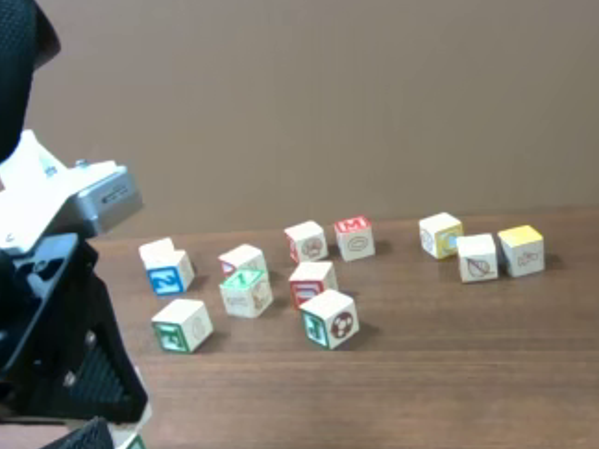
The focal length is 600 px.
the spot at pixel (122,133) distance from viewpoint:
69.4 centimetres
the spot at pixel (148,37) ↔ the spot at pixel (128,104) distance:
7.8 centimetres
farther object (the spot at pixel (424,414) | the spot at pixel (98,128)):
the spot at pixel (98,128)
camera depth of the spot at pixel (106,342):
29.0 centimetres
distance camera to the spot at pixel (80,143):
71.3 centimetres
